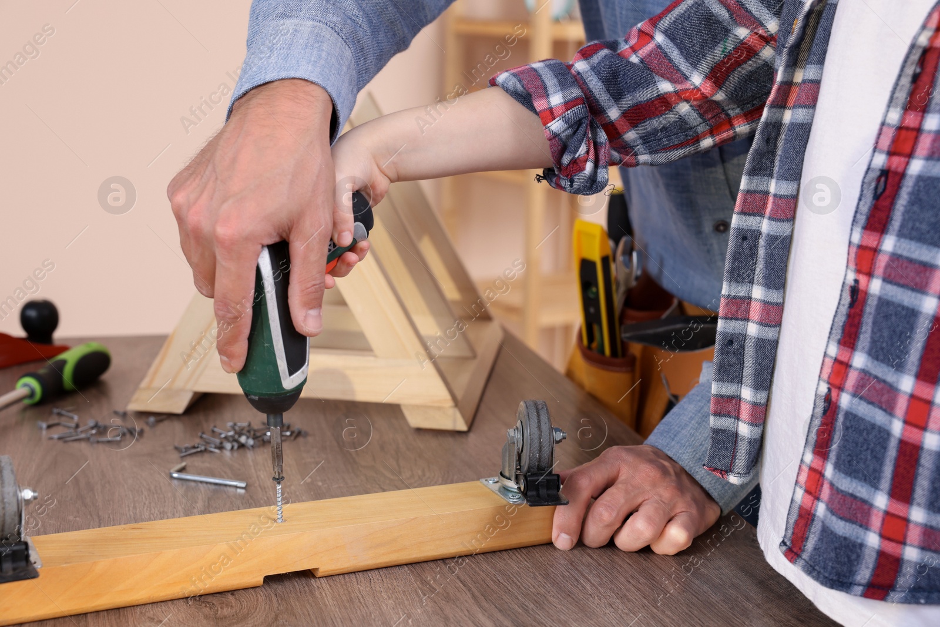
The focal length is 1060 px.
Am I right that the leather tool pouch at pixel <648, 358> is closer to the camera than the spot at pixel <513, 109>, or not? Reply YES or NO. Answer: NO
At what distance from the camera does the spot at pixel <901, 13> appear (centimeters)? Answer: It's 63.5 centimeters away.
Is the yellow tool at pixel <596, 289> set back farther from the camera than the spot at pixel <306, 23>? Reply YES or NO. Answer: YES
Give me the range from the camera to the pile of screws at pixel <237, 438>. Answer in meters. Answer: I'd estimate 0.926 meters.
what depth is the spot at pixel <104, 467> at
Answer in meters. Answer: 0.881 meters, roughly.
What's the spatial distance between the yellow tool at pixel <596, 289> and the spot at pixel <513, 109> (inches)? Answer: My estimate is 11.4 inches.
